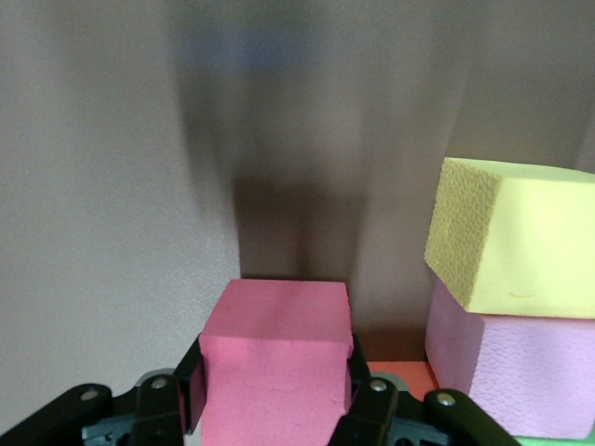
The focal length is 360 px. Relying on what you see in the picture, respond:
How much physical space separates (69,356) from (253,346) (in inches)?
5.81

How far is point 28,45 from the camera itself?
0.527 feet

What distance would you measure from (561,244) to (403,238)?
0.074 meters

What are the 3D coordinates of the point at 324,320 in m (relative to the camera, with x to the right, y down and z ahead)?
(0.010, 0.038, 0.148)

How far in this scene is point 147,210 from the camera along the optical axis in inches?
7.40

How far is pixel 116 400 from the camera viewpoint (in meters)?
0.112

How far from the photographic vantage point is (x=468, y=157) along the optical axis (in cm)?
19.0

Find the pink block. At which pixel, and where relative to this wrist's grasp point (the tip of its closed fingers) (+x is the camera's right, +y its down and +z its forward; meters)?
[275,358], offset (0.001, -0.013, -0.030)

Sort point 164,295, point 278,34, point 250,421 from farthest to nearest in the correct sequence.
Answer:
1. point 164,295
2. point 278,34
3. point 250,421

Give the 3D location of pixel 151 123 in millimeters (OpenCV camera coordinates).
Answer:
(-73, -51, 175)

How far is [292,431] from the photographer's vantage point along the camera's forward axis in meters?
0.141

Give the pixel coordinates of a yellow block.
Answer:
(522,237)

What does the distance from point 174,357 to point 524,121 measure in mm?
237

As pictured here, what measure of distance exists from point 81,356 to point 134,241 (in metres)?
0.084

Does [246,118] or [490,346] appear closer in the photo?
[490,346]

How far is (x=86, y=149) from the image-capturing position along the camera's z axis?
17.6 centimetres

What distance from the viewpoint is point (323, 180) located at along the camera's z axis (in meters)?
0.189

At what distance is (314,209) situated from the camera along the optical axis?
194 mm

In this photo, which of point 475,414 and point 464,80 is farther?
point 464,80
